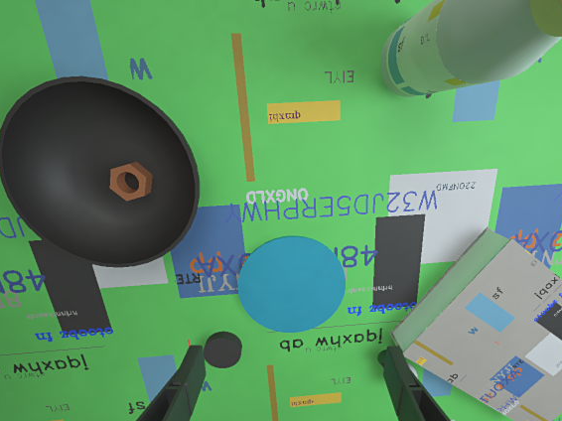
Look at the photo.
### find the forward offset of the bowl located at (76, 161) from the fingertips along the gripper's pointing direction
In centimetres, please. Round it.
12 centimetres.

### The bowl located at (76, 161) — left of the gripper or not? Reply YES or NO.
YES

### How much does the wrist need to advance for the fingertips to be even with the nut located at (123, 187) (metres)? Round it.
Around 0.12 metres to go.

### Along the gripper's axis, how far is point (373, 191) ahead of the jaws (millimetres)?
About 141 millimetres.

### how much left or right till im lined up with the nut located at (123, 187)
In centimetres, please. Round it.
Probably 14 centimetres left.

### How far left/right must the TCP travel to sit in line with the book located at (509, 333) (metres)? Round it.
Estimate: 0.21 metres right.

